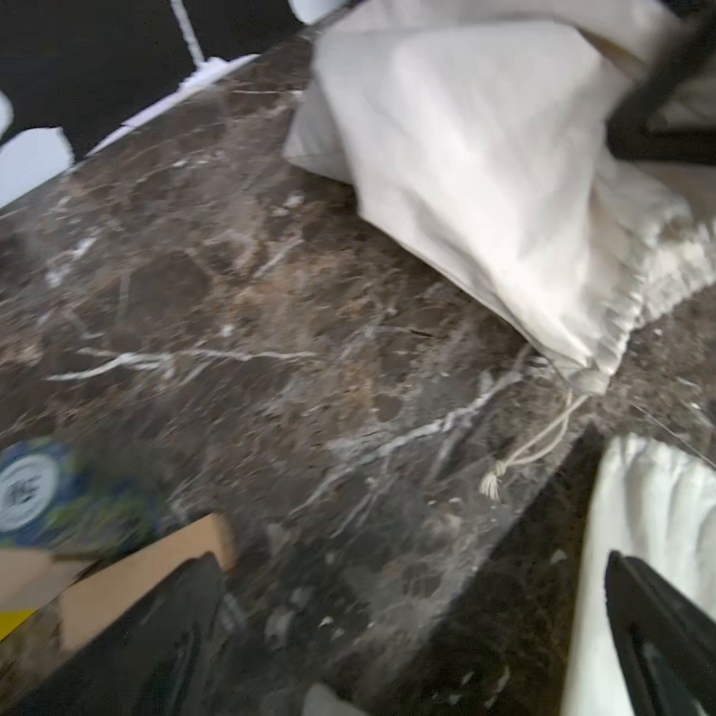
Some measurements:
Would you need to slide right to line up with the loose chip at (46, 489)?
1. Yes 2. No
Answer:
2
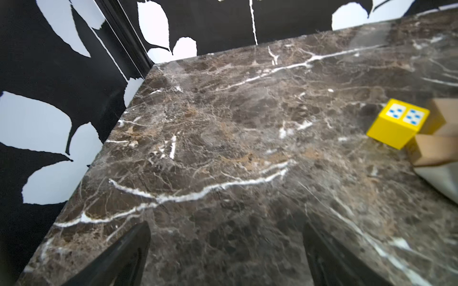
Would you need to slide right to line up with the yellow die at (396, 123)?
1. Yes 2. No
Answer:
1
